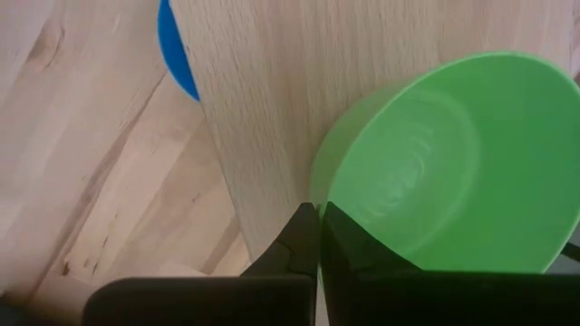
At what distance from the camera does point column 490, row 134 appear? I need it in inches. 5.9 in.
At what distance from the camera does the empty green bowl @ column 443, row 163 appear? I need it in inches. 6.3 in.
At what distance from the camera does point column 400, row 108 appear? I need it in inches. 5.6 in.
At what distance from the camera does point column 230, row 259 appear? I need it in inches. 12.4 in.
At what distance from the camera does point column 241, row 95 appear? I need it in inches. 5.2 in.
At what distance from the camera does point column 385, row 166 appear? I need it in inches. 6.0 in.
